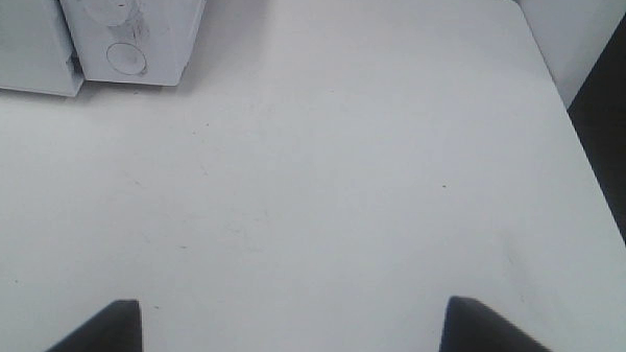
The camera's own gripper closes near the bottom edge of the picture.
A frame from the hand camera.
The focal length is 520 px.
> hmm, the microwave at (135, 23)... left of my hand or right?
left
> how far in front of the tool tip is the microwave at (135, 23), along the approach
39.2 cm
